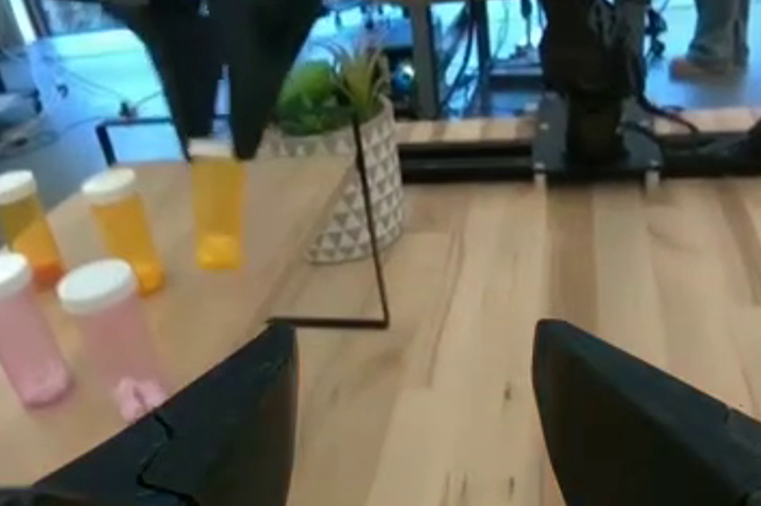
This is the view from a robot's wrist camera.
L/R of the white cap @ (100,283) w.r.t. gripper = left
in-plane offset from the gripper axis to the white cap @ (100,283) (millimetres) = left 100, then down 47
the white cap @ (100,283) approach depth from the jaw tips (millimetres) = 131
